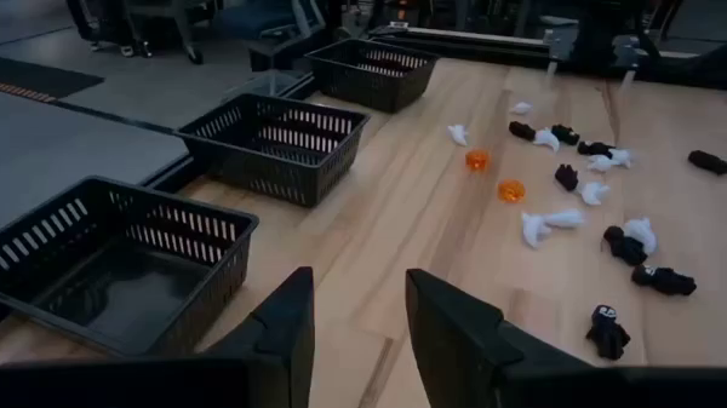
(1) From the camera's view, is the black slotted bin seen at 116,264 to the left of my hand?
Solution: yes
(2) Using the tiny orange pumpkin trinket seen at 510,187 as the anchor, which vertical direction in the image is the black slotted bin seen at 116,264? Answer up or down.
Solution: down
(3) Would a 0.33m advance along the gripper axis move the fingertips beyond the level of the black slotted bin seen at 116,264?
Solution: yes
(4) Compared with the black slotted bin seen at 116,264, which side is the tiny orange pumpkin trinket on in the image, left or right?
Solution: right
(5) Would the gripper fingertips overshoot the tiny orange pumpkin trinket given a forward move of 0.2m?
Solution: no
